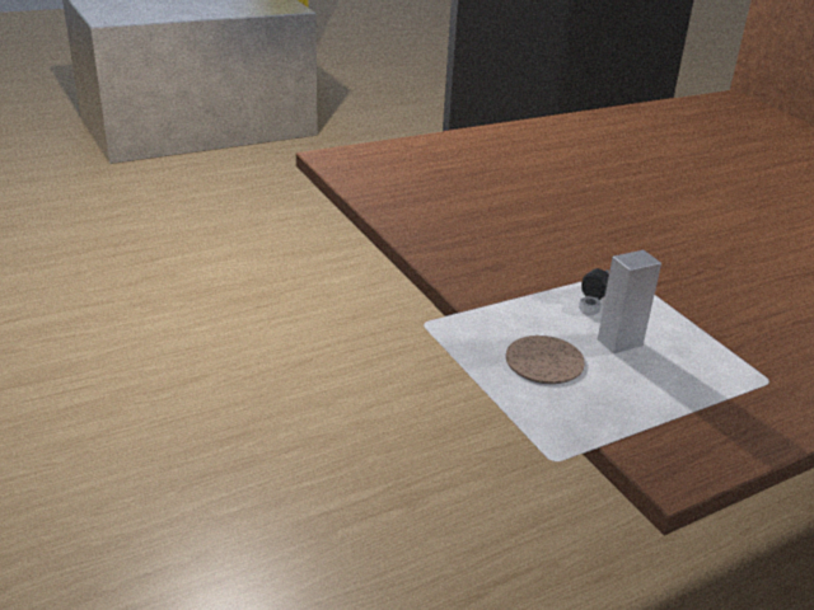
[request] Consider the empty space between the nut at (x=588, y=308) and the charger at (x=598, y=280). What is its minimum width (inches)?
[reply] 0.3 inches
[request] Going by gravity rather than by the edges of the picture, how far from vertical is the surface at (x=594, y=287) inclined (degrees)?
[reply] 1 deg
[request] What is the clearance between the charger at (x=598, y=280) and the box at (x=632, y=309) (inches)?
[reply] 2.8 inches
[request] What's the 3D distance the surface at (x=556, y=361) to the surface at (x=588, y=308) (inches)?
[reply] 5.2 inches
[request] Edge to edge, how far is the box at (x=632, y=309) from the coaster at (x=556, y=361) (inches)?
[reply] 1.6 inches
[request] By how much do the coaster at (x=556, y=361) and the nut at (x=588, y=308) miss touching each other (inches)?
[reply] 3.2 inches
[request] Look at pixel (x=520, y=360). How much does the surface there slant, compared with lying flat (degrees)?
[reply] 0 deg
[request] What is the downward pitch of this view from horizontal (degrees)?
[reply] 32 deg
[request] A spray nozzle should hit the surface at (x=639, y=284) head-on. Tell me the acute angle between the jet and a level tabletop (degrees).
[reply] 0 deg
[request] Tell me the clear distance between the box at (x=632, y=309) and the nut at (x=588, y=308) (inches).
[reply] 2.0 inches
